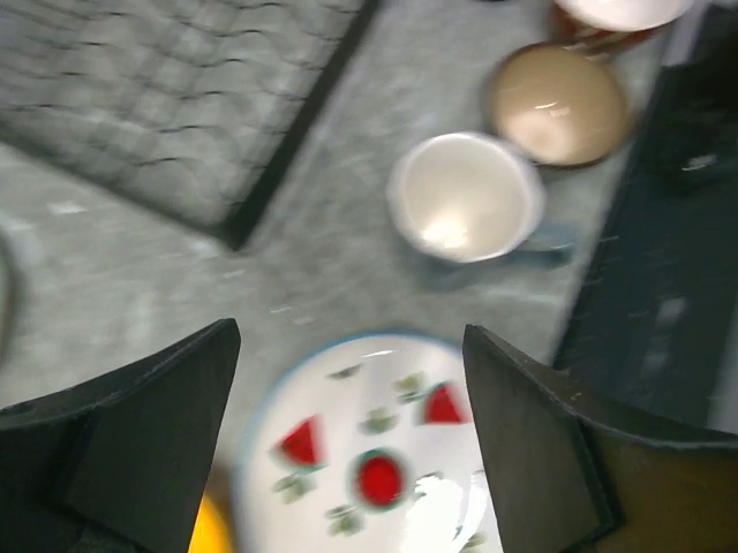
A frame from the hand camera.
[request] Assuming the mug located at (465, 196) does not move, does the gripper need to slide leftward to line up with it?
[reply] no
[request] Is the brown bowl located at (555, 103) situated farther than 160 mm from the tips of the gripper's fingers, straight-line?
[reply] yes
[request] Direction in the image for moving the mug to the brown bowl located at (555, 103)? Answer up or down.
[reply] up
